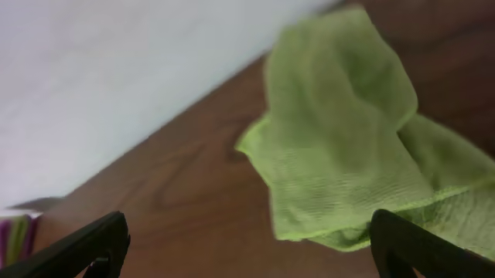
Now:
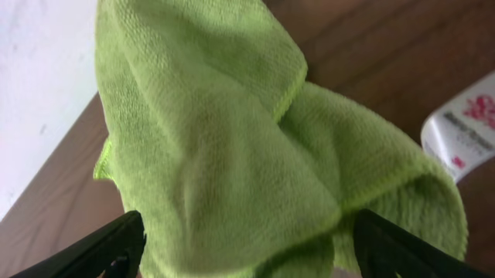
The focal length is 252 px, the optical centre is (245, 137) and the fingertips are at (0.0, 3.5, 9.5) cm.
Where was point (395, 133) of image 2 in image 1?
[483, 154]
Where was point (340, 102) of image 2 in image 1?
[441, 129]
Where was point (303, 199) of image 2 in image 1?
[412, 184]
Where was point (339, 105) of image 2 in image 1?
[440, 131]
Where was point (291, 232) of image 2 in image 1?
[402, 201]
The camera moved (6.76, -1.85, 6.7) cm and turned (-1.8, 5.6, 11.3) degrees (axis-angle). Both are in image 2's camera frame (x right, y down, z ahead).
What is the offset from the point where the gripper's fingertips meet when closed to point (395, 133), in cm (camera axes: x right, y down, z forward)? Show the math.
Same point in image 1: (483, 154)
Lens distortion: small
Without the rotation = (483, 154) rotated by (1.8, -5.6, -11.3) degrees = (439, 104)
Parallax in x = 439 - 395 = 44 px
Pixels from centre = 439 - 245 = 194 px
Depth = (focal length * move right - pixels from centre * move ahead) / parallax = (252 * 6.76 - 194 * 6.7) / 44 = (1703.52 - 1299.8) / 44 = 403.72 / 44 = 9.2 cm
Right of the camera = (x - centre x) * depth / focal length = (395 - 245) * 9.2 / 252 = 5.5 cm
Down from the camera = (y - centre y) * depth / focal length = (133 - 137) * 9.2 / 252 = -0.1 cm
Offset = (right, down, depth) - fingertips = (5.5, -0.1, 9.2) - (0.0, 3.5, 9.5) = (5.5, -3.6, -0.3) cm
Between the fingers? no
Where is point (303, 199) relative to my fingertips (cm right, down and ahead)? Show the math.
Same point in image 1: (412, 184)
Lens distortion: small
Without the rotation = (412, 184) rotated by (1.8, -5.6, -11.3) degrees = (383, 144)
Parallax in x = 383 - 303 = 80 px
Pixels from centre = 383 - 245 = 138 px
Depth = (focal length * move right - pixels from centre * move ahead) / parallax = (252 * 6.76 - 138 * 6.7) / 80 = (1703.52 - 924.6) / 80 = 778.92 / 80 = 9.7 cm
Right of the camera = (x - centre x) * depth / focal length = (303 - 245) * 9.7 / 252 = 2.2 cm
Down from the camera = (y - centre y) * depth / focal length = (199 - 137) * 9.7 / 252 = 2.4 cm
Offset = (right, down, depth) - fingertips = (2.2, 2.4, 9.7) - (0.0, 3.5, 9.5) = (2.2, -1.1, 0.2) cm
Between the fingers? maybe
